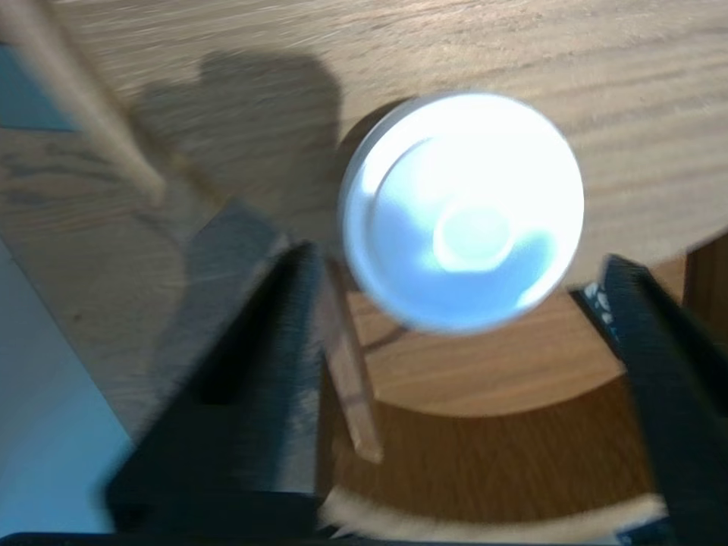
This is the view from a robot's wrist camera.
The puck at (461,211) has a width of 74 millimetres.
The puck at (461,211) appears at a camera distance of 145 millimetres.
